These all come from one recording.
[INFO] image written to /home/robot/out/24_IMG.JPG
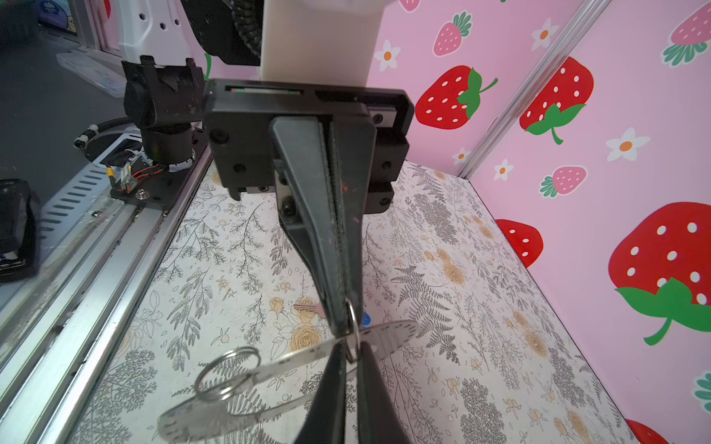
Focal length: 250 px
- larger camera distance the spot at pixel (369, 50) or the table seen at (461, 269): table seen at (461, 269)
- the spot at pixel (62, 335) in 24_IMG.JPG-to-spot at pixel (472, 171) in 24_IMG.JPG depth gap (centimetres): 61.9
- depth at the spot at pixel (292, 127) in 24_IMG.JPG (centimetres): 10.2
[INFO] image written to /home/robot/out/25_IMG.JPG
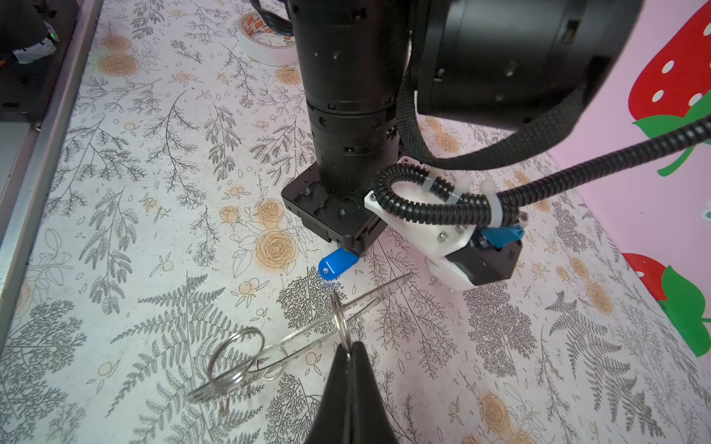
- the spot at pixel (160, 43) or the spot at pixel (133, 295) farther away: spot at pixel (160, 43)
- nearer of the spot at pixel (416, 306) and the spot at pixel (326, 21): spot at pixel (326, 21)
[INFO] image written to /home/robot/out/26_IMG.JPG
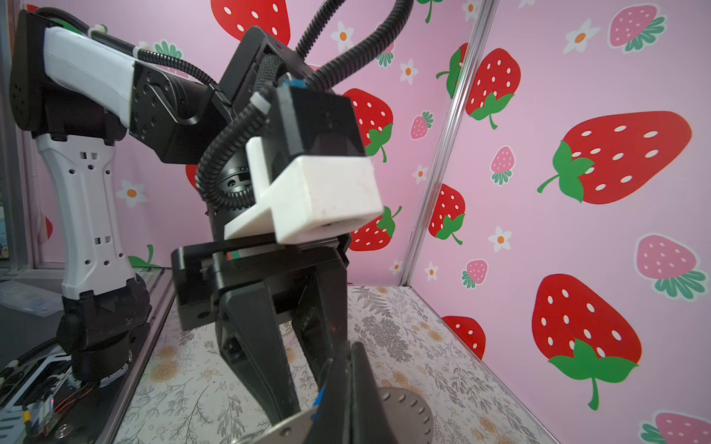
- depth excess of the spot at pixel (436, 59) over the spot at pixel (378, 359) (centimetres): 20.0
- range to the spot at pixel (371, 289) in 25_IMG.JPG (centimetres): 25.6
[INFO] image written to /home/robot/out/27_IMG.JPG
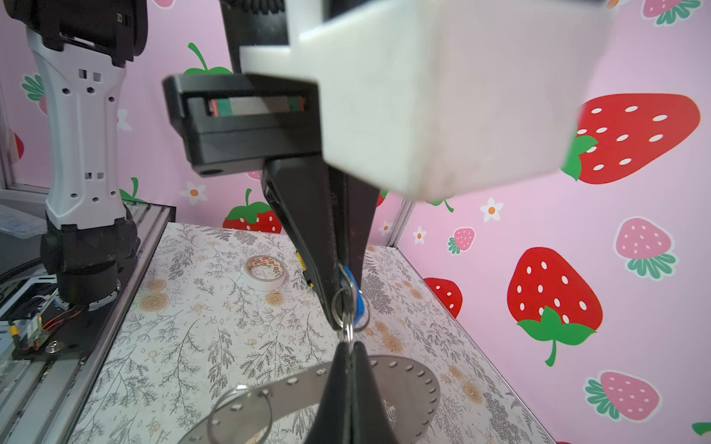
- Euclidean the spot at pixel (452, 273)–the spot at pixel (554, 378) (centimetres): 30.7
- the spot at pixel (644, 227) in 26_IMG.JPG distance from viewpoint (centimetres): 42.7
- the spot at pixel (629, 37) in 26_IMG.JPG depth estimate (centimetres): 47.3
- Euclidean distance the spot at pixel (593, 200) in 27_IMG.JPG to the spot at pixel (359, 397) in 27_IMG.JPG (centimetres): 64.7
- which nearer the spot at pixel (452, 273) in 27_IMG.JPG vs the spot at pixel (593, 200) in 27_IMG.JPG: spot at pixel (593, 200) in 27_IMG.JPG
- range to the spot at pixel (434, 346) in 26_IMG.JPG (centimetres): 64.5
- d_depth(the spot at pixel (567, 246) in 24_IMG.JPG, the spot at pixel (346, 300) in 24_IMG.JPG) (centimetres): 46.7
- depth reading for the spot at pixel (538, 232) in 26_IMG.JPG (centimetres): 57.5
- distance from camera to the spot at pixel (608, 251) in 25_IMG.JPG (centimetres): 39.2
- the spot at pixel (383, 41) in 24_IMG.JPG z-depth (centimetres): 60.2
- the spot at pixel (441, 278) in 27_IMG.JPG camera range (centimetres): 78.0
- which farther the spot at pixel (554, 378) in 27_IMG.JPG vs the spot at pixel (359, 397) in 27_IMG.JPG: spot at pixel (554, 378) in 27_IMG.JPG
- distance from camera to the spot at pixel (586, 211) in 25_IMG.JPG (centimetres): 42.8
